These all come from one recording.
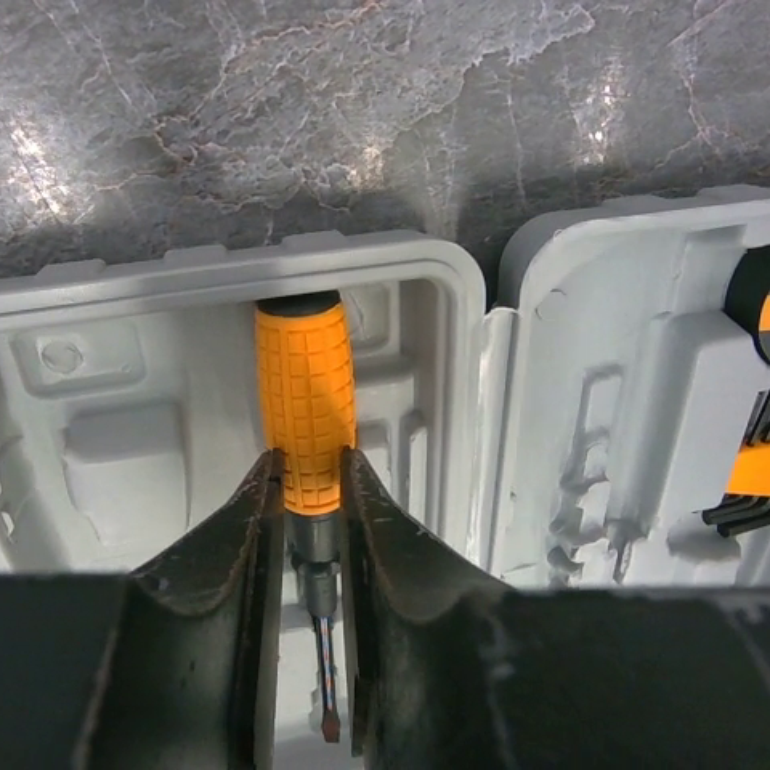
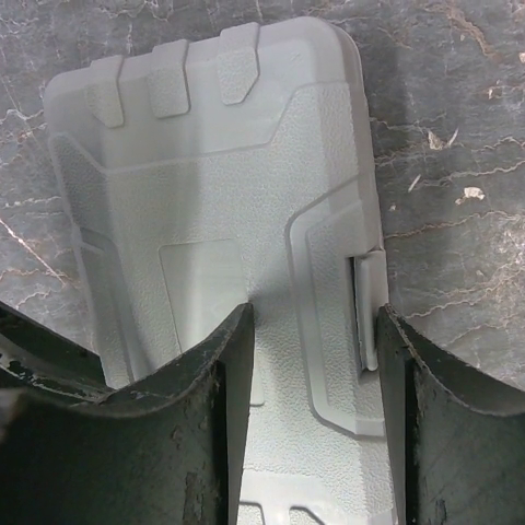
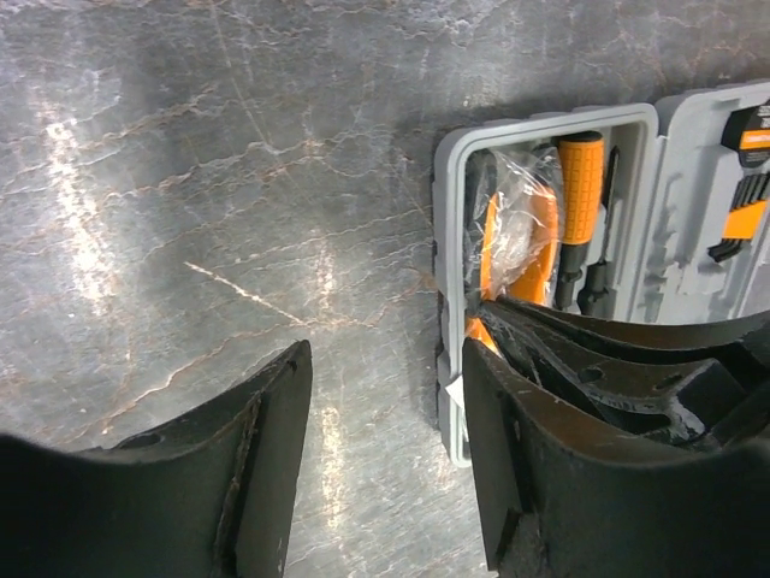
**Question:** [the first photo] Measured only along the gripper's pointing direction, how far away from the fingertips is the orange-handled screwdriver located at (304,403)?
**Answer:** 0.6 cm

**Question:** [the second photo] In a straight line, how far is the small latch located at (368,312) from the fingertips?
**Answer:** 1.8 cm

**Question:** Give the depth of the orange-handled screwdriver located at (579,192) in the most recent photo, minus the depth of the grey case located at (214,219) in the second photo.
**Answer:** 8.6 cm

